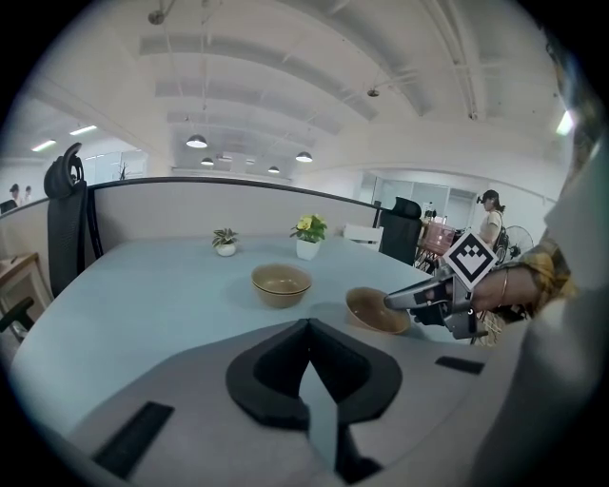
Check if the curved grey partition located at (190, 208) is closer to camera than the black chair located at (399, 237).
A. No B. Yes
B
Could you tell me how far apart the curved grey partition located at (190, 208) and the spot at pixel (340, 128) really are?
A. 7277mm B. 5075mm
B
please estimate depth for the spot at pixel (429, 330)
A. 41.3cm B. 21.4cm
B
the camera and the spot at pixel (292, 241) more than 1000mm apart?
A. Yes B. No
B
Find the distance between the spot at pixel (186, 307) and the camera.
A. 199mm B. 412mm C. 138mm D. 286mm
A
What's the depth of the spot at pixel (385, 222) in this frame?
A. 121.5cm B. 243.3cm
A
